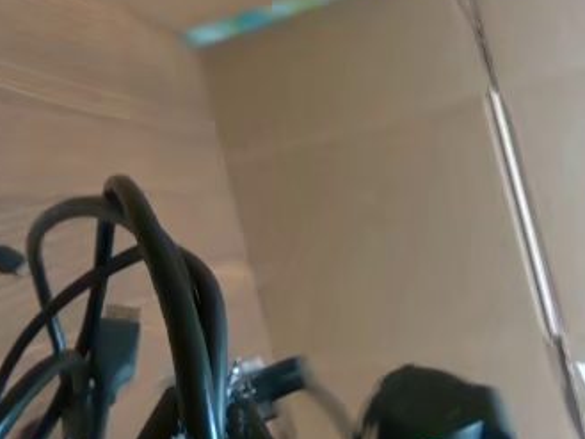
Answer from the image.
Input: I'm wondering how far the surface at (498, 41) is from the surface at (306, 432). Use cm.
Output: 70.3
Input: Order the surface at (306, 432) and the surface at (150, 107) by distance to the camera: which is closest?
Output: surface at (150, 107)
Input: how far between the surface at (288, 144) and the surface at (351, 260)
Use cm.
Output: 21.8
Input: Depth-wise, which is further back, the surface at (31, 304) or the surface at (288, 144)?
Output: surface at (288, 144)
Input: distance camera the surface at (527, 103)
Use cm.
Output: 90.5
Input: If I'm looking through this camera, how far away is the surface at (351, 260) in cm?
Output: 97.4
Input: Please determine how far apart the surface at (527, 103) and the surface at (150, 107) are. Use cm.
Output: 55.6
